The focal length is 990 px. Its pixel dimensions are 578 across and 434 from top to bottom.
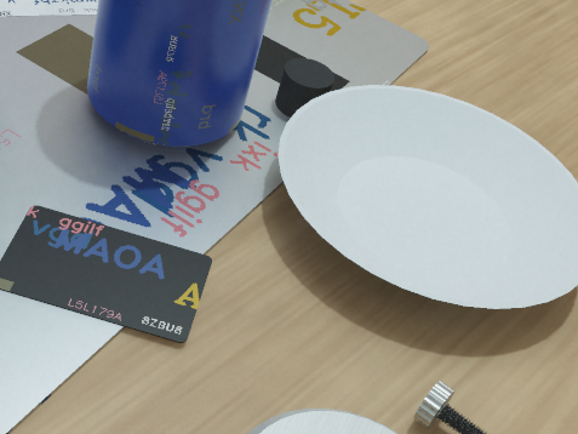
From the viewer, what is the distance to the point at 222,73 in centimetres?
47.3

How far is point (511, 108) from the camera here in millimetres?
613

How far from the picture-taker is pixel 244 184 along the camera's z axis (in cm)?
49.4

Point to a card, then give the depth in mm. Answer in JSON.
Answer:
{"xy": [104, 273], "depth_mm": 427}

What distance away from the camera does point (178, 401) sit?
0.391 meters

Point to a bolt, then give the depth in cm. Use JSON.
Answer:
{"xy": [463, 426], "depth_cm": 40.3}

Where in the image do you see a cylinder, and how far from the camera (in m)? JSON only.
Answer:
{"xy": [302, 84], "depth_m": 0.531}

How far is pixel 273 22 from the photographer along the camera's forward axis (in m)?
0.616

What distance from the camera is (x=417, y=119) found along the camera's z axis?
55.1 cm

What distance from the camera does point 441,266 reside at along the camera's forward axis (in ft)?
1.585

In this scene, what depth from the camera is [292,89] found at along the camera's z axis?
21.06 inches

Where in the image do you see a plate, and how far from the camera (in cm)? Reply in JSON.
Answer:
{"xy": [439, 196], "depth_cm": 52.3}
